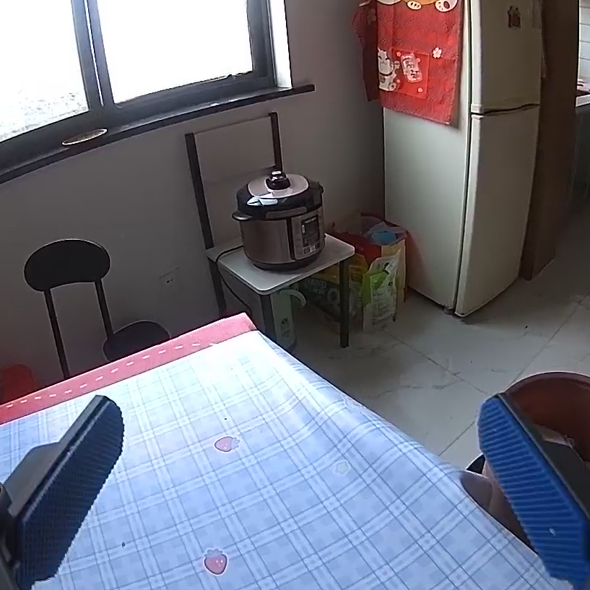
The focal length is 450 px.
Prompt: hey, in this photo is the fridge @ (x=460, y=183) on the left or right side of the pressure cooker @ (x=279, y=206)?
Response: right

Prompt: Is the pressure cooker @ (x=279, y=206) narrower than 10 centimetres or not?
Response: no

